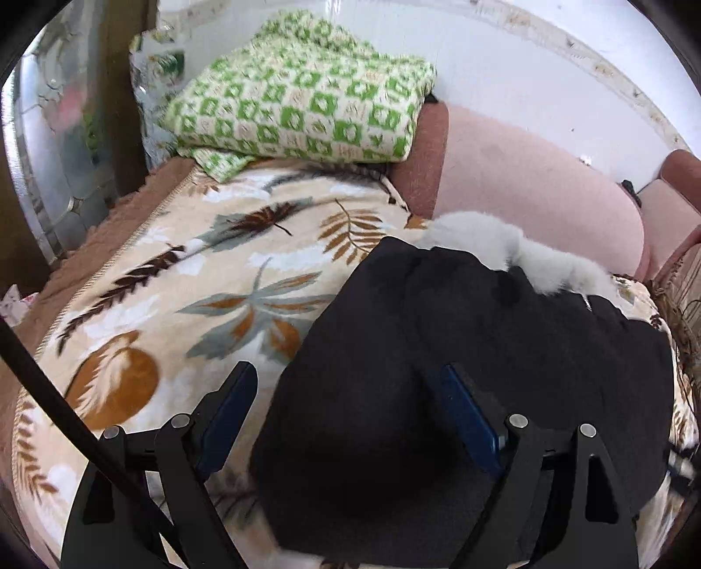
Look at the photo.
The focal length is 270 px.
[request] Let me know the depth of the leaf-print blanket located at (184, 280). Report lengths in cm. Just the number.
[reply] 28.3
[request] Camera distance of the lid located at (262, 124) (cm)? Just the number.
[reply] no lid in view
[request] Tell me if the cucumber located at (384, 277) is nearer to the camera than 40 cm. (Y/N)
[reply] not in view
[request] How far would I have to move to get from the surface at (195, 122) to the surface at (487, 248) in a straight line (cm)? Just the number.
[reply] 54.2
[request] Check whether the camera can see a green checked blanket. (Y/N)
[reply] Y
